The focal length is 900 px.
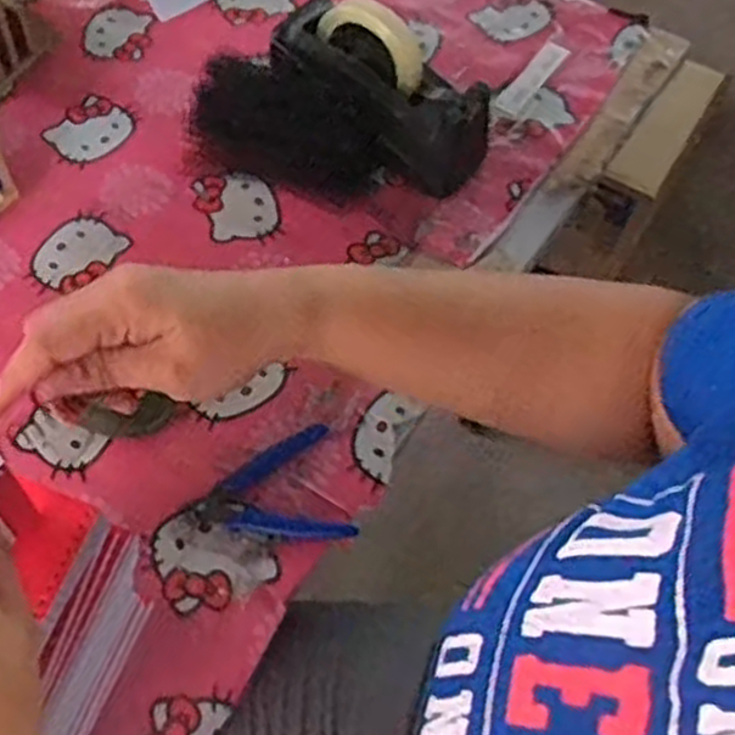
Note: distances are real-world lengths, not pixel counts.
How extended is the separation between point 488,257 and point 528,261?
0.033 m

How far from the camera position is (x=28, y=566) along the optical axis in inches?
16.37

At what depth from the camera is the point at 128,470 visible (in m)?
0.653

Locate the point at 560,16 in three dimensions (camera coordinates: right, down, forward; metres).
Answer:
(0.199, -0.364, 0.915)

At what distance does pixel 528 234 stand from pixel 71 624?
49.4 cm

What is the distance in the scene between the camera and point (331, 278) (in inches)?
17.15

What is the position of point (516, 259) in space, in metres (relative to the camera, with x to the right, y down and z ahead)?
(0.123, -0.093, 0.766)

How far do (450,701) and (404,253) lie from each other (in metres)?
0.476

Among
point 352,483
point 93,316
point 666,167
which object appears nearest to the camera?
point 93,316

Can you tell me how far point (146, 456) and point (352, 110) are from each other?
1.128 feet

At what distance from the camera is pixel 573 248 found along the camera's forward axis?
133.6 centimetres

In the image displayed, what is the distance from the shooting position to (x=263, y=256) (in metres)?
0.757

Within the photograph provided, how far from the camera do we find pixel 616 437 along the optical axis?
46.2cm

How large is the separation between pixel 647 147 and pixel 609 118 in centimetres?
64.5

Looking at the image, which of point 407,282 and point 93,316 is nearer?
point 93,316

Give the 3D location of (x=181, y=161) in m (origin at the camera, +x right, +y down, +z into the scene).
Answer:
(-0.171, -0.189, 0.794)

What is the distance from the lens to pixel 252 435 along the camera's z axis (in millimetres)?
675

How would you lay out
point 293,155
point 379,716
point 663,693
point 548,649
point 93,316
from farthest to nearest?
point 293,155
point 379,716
point 93,316
point 548,649
point 663,693

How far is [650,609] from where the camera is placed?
0.304 m

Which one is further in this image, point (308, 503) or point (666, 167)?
point (666, 167)

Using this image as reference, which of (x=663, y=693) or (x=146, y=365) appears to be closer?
(x=663, y=693)

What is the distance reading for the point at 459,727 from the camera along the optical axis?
33.4 centimetres

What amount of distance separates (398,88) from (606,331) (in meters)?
0.378
